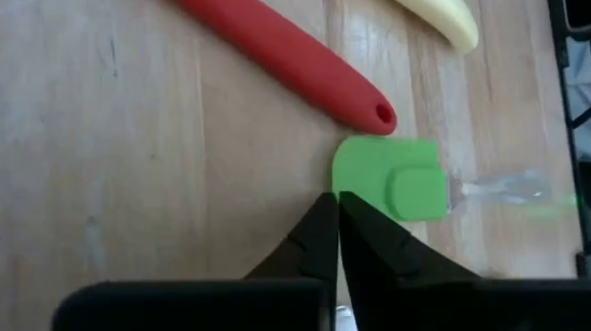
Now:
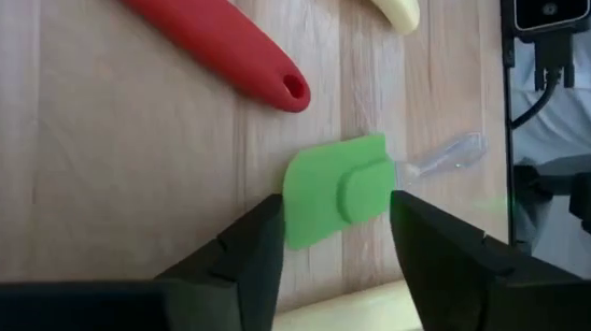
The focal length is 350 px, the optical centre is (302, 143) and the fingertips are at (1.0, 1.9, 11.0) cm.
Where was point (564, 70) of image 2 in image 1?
out of view
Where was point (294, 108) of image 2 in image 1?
[385, 132]
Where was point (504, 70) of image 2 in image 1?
[559, 72]
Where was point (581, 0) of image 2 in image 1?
out of view
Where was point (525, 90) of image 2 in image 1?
[580, 84]
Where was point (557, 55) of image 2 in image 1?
out of view
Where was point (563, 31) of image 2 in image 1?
out of view
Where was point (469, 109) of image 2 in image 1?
[529, 114]
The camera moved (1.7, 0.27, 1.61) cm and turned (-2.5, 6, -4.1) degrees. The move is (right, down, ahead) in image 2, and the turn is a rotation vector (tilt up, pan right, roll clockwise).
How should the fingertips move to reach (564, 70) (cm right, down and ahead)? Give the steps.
Match in image 1: out of view, so can't triangulate
Depth by eye ≈ 24.4 cm
Right of the camera ≈ 18.6 cm
Down from the camera ≈ -5.2 cm
Offset = (right, down, depth) - fingertips = (18.6, -5.2, 24.4) - (1.0, 1.9, 11.0) = (17.6, -7.1, 13.4) cm
Between the fingers? no
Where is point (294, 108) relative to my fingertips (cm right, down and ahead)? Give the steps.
Match in image 1: (385, 132)
Lens distortion: small
With the camera's turn undone = (385, 132) rotated by (2.5, -6, 4.1) degrees = (348, 122)
Shift in x = 348 - 294 = 54 px
Pixels from centre = 348 - 302 = 46 px
Depth = (focal length * move right - pixels from centre * move ahead) / shift = (350 * 1.7 - 46 * 1.61) / 54 = (595 - 74.06) / 54 = 520.94 / 54 = 9.6 cm
Right of the camera = (x - centre x) * depth / focal length = (294 - 302) * 9.6 / 350 = -0.2 cm
Down from the camera = (y - centre y) * depth / focal length = (108 - 143) * 9.6 / 350 = -1.0 cm
Offset = (right, down, depth) - fingertips = (-0.2, -1.0, 9.6) - (1.0, 1.9, 11.0) = (-1.2, -2.9, -1.4) cm
Between the fingers? no
